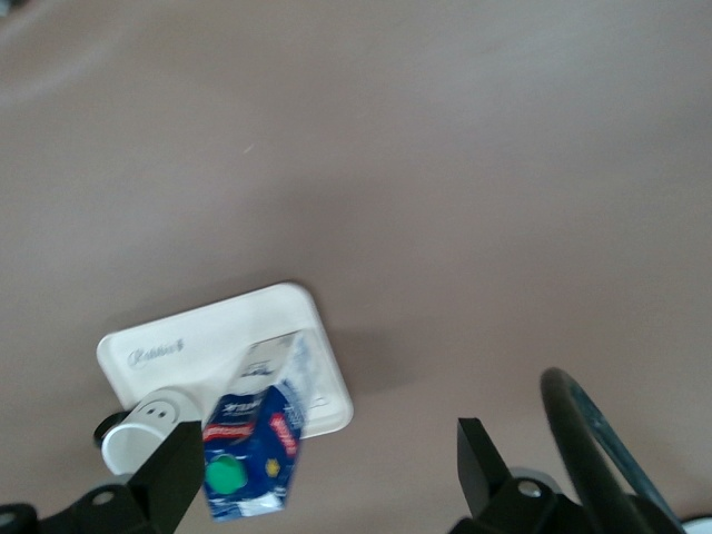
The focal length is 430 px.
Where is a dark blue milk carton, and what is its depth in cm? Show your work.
Position in the image: (256, 423)
Edge pixels: (212, 414), (301, 436)
Size in the image = sqrt((301 - 212)^2 + (436 - 414)^2) = 92 px
Physical size ≈ 9.3 cm
Depth = focal length * physical size / size in the image = 430 * 9.3 / 92 = 43.5 cm
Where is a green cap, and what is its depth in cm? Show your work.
Position in the image: (226, 475)
Edge pixels: (215, 459), (236, 489)
Size in the image = sqrt((236 - 215)^2 + (489 - 459)^2) = 37 px
Physical size ≈ 3.2 cm
Depth = focal length * physical size / size in the image = 430 * 3.2 / 37 = 37.2 cm
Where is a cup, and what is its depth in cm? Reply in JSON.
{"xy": [129, 436], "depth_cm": 55.0}
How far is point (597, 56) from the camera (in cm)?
43.4
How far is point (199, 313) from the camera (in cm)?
55.6
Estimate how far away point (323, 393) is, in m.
0.575
